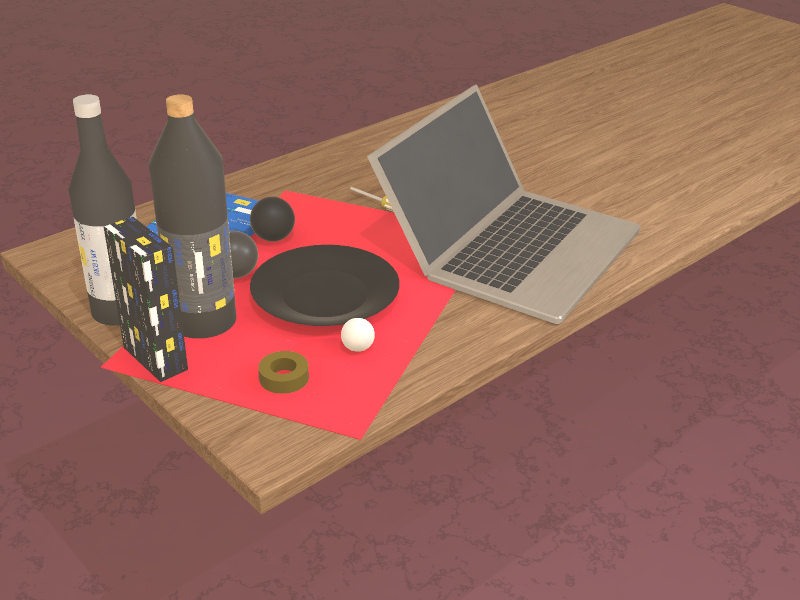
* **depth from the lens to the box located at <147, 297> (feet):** 3.8
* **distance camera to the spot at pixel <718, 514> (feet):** 6.7
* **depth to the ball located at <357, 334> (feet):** 4.2
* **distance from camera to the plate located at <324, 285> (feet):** 4.6
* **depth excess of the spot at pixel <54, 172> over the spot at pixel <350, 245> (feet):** 5.6
